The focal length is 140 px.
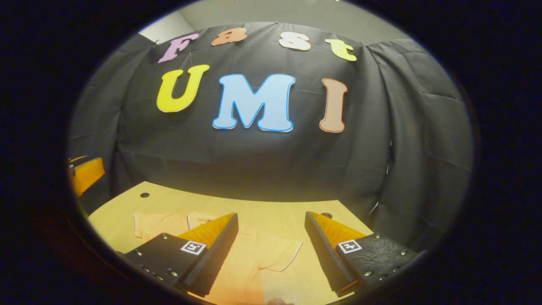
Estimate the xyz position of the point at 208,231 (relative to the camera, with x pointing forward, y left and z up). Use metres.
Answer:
(0.092, 0.056, -0.075)

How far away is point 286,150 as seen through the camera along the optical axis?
574mm

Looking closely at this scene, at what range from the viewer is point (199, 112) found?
0.519m

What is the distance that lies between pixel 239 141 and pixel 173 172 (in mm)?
389

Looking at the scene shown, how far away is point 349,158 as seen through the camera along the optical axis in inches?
23.46

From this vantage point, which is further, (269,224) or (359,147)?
(359,147)

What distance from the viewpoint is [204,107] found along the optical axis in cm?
51.8

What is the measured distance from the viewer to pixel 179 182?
54.9 centimetres

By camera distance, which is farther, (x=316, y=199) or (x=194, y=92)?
(x=316, y=199)

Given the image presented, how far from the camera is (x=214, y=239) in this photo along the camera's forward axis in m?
0.081

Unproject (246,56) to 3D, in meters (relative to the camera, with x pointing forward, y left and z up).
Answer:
(0.493, 0.124, 0.568)

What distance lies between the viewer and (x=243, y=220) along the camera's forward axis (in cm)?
42.4

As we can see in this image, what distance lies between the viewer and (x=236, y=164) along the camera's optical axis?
0.565 metres

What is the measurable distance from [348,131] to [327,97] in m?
0.213

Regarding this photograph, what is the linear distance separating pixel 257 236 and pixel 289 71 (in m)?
0.764

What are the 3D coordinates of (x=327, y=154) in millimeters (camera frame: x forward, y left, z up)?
(590, -258, 7)

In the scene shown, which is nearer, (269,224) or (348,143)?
(269,224)

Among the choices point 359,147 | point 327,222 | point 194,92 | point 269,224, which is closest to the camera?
point 327,222

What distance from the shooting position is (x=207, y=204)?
475mm

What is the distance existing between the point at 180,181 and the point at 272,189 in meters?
0.460

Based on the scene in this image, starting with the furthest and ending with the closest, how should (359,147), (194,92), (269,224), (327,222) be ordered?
(359,147) → (194,92) → (269,224) → (327,222)

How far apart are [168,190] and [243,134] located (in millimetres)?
479

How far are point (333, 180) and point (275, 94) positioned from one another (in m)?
0.536
